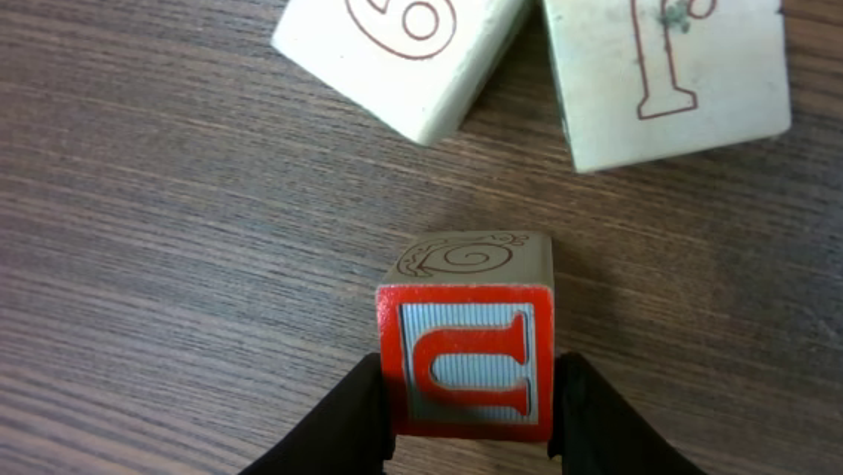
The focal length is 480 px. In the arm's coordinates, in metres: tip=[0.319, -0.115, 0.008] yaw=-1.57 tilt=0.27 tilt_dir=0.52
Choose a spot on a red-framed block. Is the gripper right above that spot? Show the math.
Red-framed block: pixel (464, 340)
Going straight down, the gripper lands at: (472, 378)
Offset right in the picture ≈ 0.000 m
Offset up in the picture ≈ 0.014 m
Picture right, in the arm's axes = (cos(yaw), sin(yaw)) = (cos(-1.57), sin(-1.57)) = (0.001, -1.000)
Picture up, in the arm's axes = (-sin(yaw), cos(yaw)) = (1.000, 0.001)
Move = offset right · picture right + offset up · picture up = 0.000 · (0.001, -1.000) + 0.014 · (1.000, 0.001) = (0.014, 0.000) m
New position = tip + move = (0.319, -0.115) + (0.014, 0.000) = (0.333, -0.115) m
Distance to move = √(0.014² + 0.000²) = 0.014 m
Lined up (within 0.02 m)? 0.014 < 0.02, so yes
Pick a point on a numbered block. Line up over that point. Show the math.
Numbered block: pixel (405, 29)
Going straight down, the gripper lands at: (472, 378)
Offset right in the picture ≈ -0.008 m
Offset up in the picture ≈ 0.064 m
Picture right, in the arm's axes = (cos(yaw), sin(yaw)) = (cos(-1.57), sin(-1.57)) = (0.001, -1.000)
Picture up, in the arm's axes = (-sin(yaw), cos(yaw)) = (1.000, 0.001)
Move = offset right · picture right + offset up · picture up = -0.008 · (0.001, -1.000) + 0.064 · (1.000, 0.001) = (0.064, 0.008) m
New position = tip + move = (0.319, -0.115) + (0.064, 0.008) = (0.383, -0.107) m
Distance to move = √(0.064² + 0.008²) = 0.064 m
Lined up before moving (within 0.02 m)? 0.064 ≥ 0.02, so no
